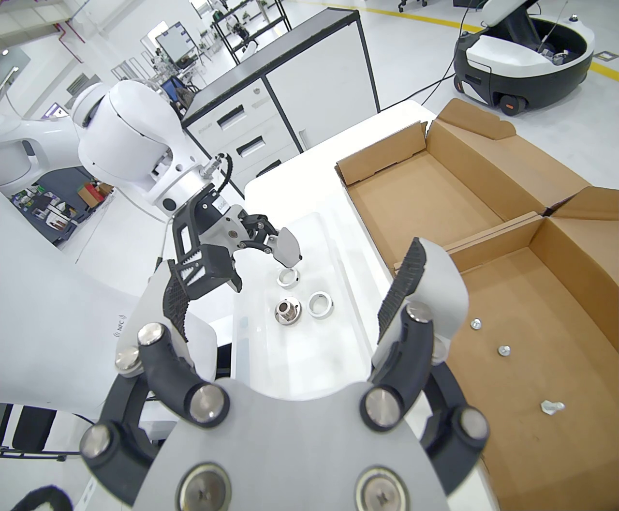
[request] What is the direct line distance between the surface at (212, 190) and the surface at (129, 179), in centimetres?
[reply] 8.8 centimetres
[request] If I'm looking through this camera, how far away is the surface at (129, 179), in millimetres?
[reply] 257 millimetres
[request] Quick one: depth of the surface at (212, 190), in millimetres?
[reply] 285 millimetres
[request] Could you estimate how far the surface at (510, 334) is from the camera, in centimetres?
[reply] 28.4 centimetres
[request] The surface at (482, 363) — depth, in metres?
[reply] 0.281 metres
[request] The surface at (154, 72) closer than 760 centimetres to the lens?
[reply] Yes
